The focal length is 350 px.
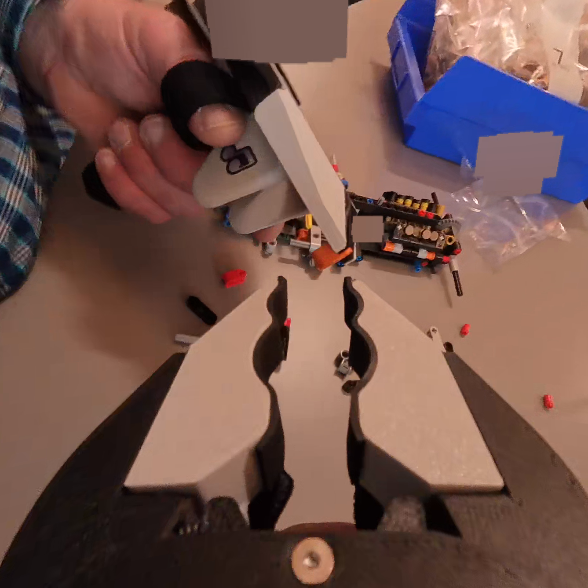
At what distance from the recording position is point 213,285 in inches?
9.60

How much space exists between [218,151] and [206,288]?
3.87 inches

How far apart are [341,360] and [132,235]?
0.164m

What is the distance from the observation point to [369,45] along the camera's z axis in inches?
20.86

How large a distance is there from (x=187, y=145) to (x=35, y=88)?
0.097m

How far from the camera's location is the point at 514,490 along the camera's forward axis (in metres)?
0.058

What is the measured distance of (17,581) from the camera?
50mm

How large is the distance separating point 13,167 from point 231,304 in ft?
0.424

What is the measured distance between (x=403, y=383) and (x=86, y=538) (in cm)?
6.6

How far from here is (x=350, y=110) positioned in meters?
0.419

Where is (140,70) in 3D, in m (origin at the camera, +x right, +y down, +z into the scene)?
(-0.071, -0.104, 0.179)

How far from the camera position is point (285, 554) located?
0.157ft

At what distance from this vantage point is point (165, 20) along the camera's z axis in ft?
0.560

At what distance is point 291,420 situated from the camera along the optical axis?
20.7 cm

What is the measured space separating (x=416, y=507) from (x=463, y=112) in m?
0.411

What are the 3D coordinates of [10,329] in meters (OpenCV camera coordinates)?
(-0.148, 0.020, 0.196)

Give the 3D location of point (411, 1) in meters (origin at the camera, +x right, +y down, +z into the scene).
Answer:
(0.150, -0.362, 0.459)

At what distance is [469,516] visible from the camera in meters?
0.054
